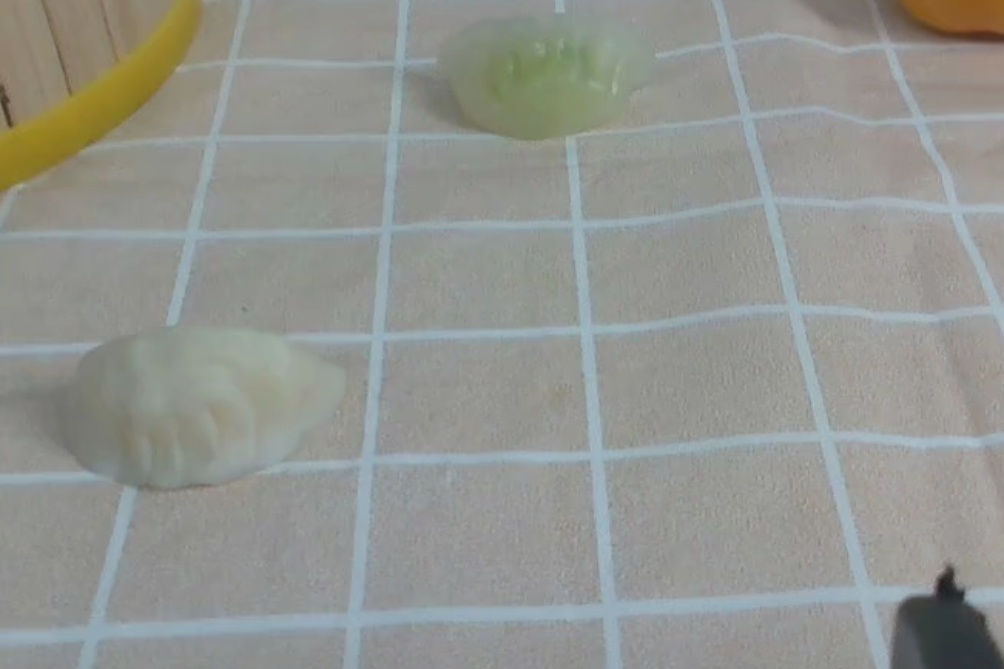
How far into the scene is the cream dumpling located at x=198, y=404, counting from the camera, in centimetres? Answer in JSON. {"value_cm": 28.3}
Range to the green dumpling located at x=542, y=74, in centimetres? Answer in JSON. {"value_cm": 37.5}
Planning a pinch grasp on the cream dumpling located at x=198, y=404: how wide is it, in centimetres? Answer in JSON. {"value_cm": 3.3}
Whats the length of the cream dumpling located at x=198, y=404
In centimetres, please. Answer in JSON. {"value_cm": 6.0}
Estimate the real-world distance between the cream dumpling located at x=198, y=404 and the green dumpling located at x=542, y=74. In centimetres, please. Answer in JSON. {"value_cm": 14.3}
